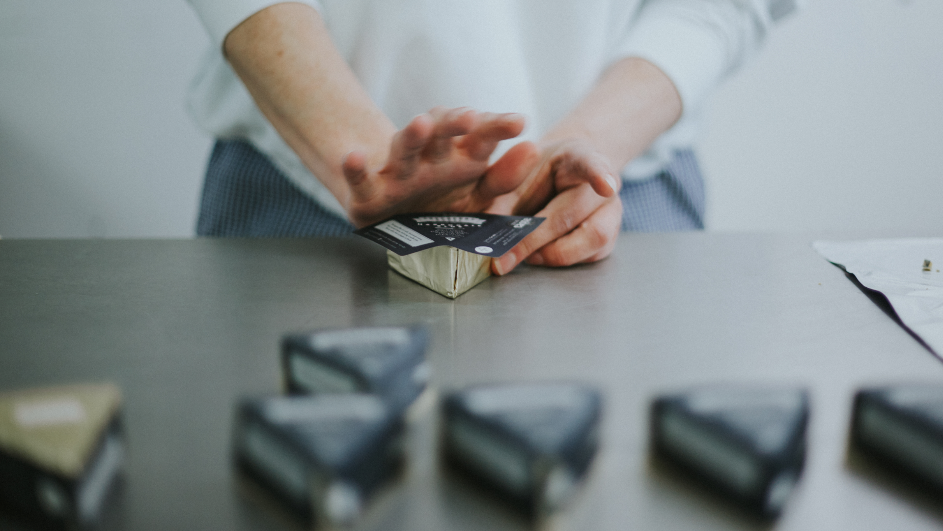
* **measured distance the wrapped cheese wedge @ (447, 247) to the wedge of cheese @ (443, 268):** 2 cm
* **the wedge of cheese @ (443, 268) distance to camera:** 57 cm
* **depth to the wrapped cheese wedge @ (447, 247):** 56 cm
